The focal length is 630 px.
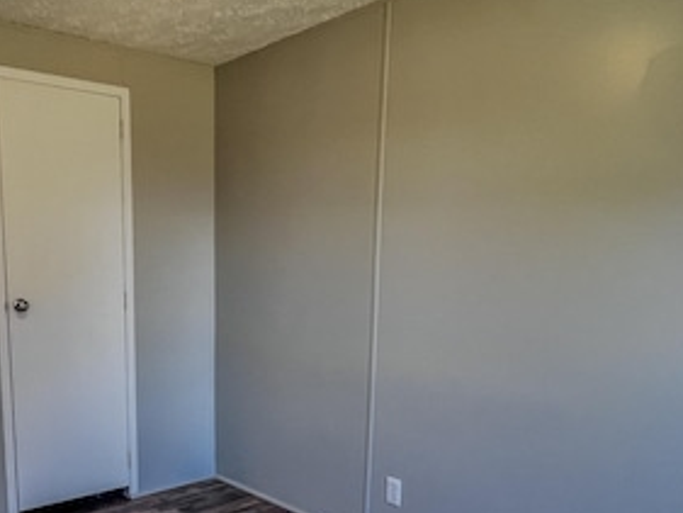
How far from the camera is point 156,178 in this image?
3.39m

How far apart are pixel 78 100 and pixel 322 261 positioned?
4.66ft

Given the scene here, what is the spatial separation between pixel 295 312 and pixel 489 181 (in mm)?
1144

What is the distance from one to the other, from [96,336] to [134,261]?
1.51 ft

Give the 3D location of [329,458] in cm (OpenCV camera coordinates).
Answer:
(-8, 101, 305)

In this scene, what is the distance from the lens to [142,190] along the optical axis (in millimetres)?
3321

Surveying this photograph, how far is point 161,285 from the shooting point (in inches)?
134

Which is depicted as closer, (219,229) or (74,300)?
(74,300)

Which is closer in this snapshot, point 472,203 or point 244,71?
point 472,203

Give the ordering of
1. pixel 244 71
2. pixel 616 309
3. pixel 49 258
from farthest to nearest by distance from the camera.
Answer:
1. pixel 244 71
2. pixel 49 258
3. pixel 616 309

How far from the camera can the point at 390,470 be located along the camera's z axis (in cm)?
281

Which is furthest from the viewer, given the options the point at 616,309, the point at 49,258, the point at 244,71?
the point at 244,71

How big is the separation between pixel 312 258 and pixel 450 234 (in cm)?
75

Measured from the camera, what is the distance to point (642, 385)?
7.25 feet

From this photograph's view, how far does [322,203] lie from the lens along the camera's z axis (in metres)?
3.12

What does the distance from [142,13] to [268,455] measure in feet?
7.39

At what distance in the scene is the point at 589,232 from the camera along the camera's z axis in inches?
92.2

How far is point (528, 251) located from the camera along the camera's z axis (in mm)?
2469

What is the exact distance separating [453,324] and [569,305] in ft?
1.45

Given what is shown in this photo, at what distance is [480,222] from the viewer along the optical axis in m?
2.59

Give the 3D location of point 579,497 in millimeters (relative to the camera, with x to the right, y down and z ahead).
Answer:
(805, 866, 2312)

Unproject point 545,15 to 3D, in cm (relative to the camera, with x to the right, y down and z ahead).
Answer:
(63, -76, 248)

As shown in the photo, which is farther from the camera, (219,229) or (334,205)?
(219,229)
